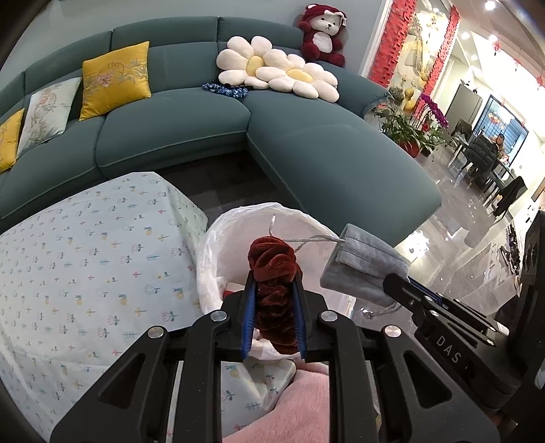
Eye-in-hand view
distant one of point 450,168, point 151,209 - Point 450,168
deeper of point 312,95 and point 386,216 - Point 312,95
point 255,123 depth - 83.6 cm
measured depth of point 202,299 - 25.2 cm
